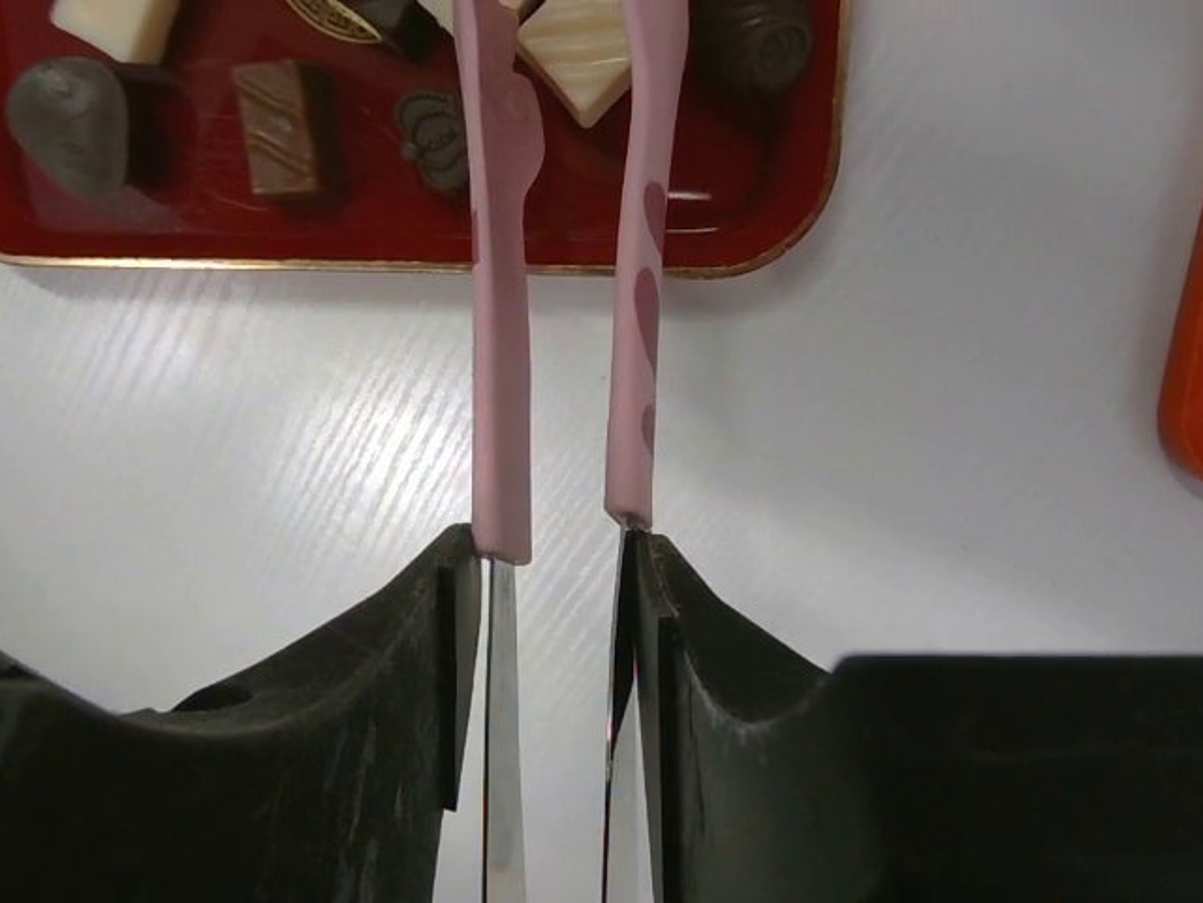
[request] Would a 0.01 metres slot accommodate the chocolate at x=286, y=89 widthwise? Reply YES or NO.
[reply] NO.
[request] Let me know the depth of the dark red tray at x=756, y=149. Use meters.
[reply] 0.209 metres.
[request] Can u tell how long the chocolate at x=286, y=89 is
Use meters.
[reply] 0.034 metres.
